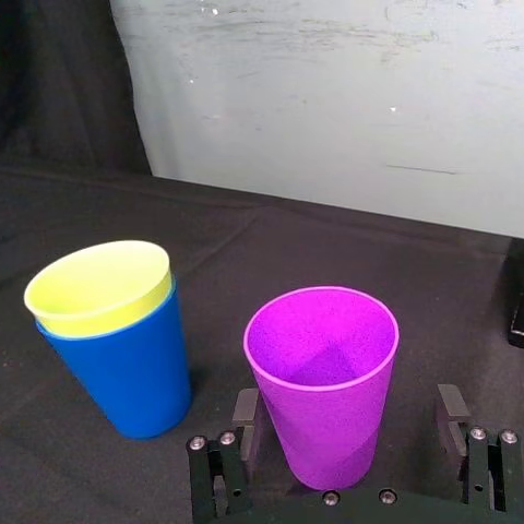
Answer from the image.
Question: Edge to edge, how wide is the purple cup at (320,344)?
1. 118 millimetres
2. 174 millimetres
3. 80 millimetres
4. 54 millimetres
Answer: 4

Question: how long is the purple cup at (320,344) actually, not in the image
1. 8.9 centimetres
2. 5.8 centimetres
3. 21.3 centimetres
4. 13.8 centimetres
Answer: 1

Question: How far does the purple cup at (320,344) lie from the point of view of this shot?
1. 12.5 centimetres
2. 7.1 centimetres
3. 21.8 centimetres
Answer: 3

